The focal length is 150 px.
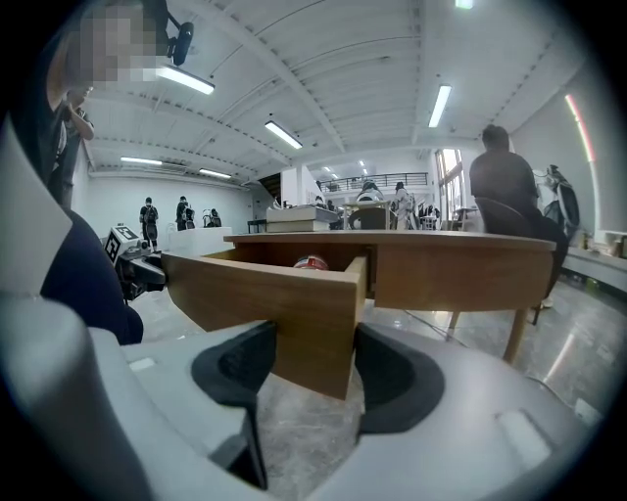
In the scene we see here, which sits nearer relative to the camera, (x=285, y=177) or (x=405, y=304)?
(x=405, y=304)

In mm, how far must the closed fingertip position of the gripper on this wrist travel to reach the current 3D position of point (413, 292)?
187

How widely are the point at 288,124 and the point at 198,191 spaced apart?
4139mm

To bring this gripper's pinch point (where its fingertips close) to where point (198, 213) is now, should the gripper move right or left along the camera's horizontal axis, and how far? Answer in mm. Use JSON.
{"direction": "left", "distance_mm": 4288}

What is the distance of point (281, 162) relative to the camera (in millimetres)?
4372

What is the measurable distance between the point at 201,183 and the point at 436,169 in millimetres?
11294

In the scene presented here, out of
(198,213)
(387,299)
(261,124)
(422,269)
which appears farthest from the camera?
(198,213)

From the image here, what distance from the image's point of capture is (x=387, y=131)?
2901 millimetres

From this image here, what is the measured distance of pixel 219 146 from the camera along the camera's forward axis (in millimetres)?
3184

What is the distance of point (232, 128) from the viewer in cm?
260.4

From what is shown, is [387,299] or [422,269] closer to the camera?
[422,269]

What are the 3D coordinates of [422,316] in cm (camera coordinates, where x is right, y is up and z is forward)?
(59.9, -37.5, 66.5)

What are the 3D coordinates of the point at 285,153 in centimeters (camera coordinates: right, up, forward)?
(-90.3, 303.9, 415.8)

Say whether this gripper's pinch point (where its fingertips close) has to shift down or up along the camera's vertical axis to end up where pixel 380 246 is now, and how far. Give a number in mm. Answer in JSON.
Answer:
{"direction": "up", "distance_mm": 57}

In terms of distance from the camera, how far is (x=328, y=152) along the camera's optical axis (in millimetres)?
4008

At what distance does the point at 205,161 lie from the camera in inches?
142.43

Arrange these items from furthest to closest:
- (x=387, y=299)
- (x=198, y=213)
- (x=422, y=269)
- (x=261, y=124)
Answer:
1. (x=198, y=213)
2. (x=261, y=124)
3. (x=387, y=299)
4. (x=422, y=269)

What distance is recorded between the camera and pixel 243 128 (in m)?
2.685

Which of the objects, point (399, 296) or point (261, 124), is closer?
point (399, 296)

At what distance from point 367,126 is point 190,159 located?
194.93 inches

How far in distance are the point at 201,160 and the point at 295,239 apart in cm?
544.4

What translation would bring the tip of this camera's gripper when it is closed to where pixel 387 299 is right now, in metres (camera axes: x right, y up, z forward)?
(0.128, -0.031, 0.115)

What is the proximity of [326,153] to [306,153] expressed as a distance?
0.679 metres

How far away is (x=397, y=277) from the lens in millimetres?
206

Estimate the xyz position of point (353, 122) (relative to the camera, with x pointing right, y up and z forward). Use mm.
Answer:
(897, 2898, 2720)

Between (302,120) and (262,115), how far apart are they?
2.886 feet

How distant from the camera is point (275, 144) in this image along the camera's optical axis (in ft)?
11.777
